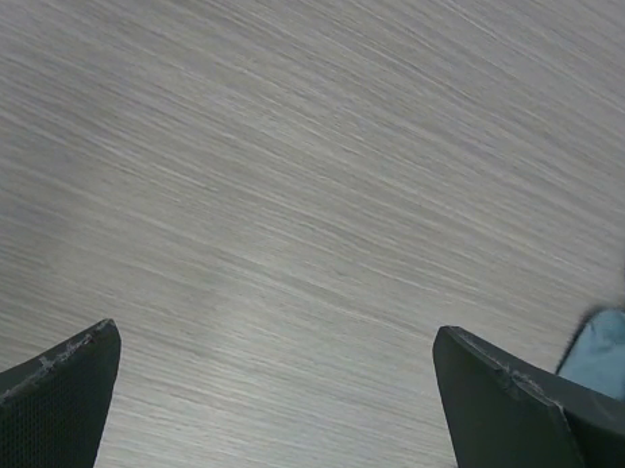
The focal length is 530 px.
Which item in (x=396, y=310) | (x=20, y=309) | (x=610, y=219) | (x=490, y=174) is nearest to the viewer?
(x=20, y=309)

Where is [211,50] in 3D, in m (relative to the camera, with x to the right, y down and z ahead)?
(-0.070, -0.127, 0.373)

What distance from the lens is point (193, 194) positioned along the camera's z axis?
35.6cm

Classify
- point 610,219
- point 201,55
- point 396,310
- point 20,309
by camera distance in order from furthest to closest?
point 610,219
point 396,310
point 201,55
point 20,309

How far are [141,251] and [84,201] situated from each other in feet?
0.153

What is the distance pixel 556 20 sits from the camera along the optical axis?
49.1 centimetres

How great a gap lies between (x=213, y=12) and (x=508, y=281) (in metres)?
0.306

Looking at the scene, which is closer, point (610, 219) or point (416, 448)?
point (416, 448)

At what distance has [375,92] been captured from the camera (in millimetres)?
415

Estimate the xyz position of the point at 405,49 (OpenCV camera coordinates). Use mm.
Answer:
(73, -145, 430)

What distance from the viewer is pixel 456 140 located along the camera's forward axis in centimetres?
43.6

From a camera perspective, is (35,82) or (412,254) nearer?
(35,82)

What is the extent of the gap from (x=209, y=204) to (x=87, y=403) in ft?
0.815

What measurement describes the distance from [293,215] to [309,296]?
0.059 m

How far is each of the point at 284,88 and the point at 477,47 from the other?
17.8 centimetres

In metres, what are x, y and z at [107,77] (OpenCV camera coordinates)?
(-0.133, -0.101, 0.345)

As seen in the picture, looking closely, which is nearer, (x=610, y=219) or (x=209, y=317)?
(x=209, y=317)

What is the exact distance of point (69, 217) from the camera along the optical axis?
32.6 centimetres

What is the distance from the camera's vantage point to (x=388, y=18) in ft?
1.403

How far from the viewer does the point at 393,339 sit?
0.395 metres

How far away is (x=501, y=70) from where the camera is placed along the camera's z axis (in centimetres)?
46.2

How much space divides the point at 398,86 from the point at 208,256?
0.201 m

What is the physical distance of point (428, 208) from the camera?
419 mm
